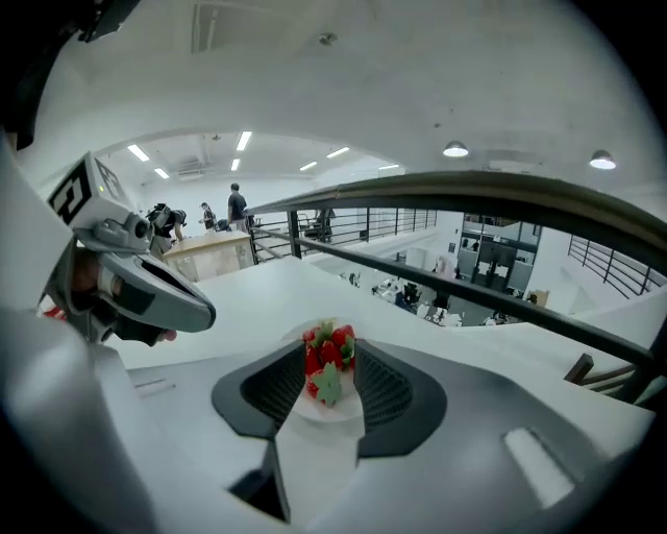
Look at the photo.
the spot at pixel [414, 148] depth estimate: 3.76 m.
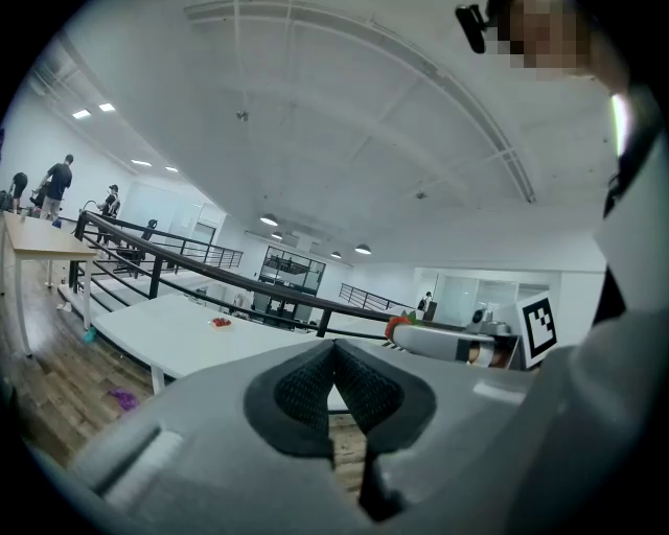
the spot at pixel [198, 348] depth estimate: 0.51 m.
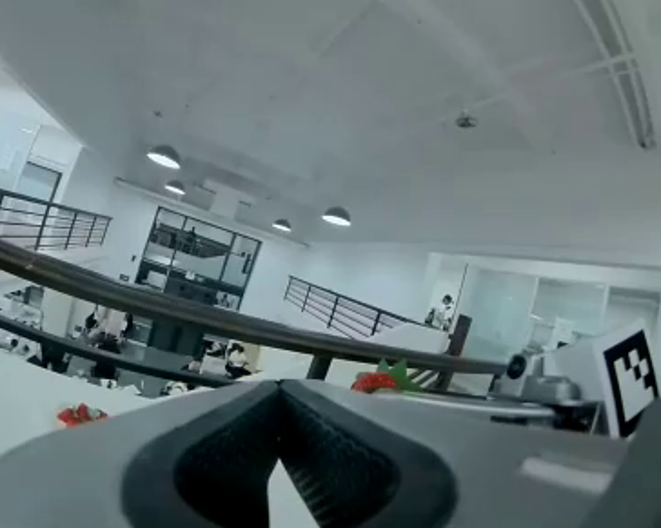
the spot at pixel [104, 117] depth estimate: 3.46 m.
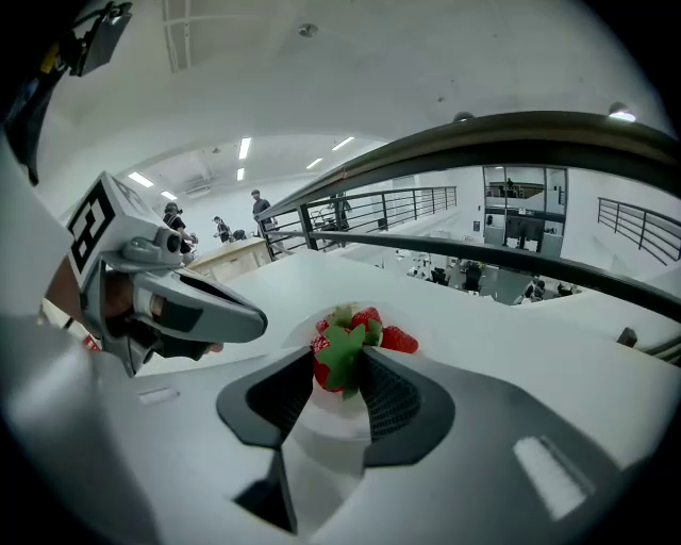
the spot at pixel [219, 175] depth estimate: 5.10 m.
